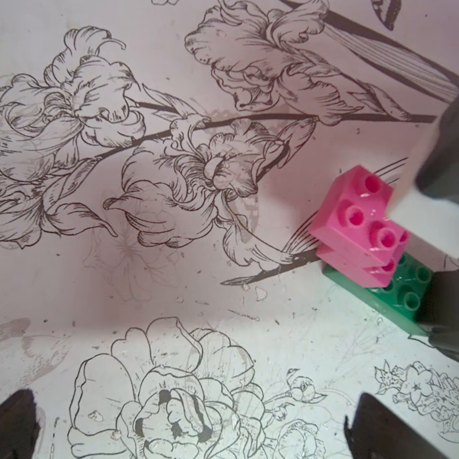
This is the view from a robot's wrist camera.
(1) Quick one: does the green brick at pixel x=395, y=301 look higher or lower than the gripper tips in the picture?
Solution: higher
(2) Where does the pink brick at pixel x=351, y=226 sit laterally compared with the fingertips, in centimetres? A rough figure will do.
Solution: 7 cm to the right
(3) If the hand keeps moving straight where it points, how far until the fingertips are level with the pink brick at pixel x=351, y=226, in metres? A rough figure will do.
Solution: 0.06 m
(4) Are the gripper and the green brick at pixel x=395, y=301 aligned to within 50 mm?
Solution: no
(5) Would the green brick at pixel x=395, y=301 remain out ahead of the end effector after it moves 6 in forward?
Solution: no
